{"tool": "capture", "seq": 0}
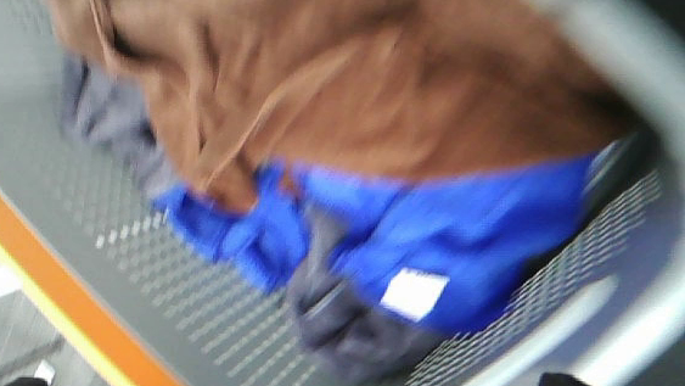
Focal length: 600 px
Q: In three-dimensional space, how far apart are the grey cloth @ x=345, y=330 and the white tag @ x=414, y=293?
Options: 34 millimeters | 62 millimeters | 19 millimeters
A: 62 millimeters
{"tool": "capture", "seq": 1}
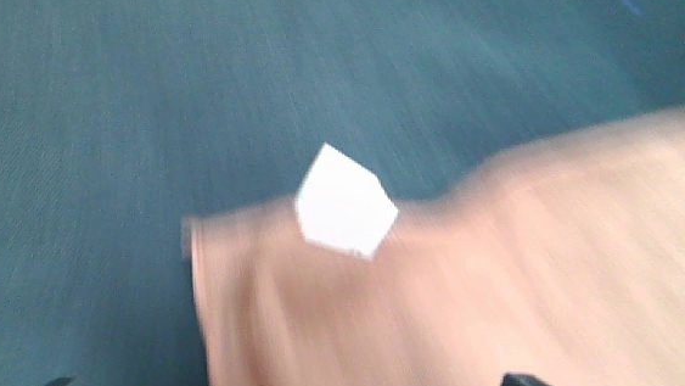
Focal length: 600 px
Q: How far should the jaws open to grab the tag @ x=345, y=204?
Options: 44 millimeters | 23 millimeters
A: 44 millimeters
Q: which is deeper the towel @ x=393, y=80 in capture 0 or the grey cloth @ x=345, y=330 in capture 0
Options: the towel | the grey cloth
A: the grey cloth
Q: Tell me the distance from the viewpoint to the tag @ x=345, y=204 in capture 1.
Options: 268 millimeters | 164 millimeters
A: 268 millimeters
